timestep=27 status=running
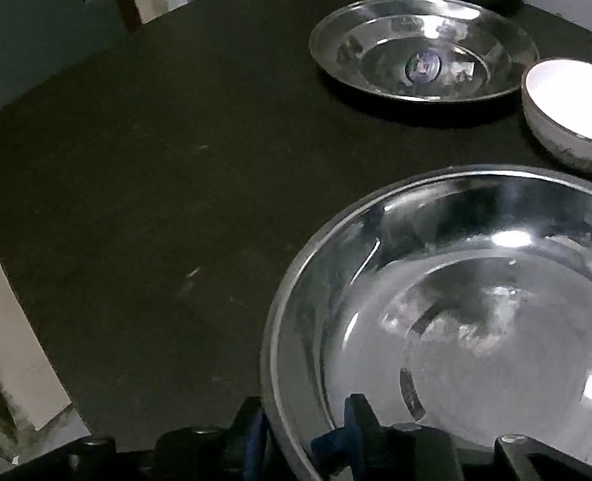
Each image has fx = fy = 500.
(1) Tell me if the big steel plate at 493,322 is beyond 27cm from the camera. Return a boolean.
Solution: false
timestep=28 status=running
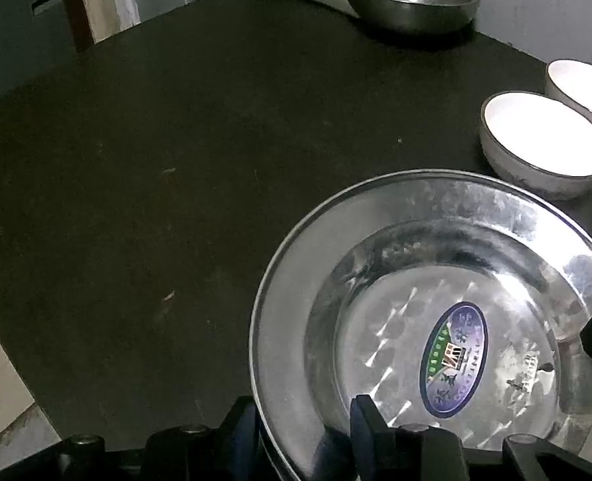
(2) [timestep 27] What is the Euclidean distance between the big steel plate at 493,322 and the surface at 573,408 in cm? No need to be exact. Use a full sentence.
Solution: In the real scene, the big steel plate at 493,322 and the surface at 573,408 are separated by 5cm, point to point.
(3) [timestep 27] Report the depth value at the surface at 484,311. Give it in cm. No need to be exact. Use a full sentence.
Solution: The z-distance from the camera to the surface at 484,311 is 19cm.
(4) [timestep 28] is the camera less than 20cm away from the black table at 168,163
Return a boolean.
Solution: false
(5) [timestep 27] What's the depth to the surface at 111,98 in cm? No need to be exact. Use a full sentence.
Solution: The surface at 111,98 has a depth from the camera of 37cm.
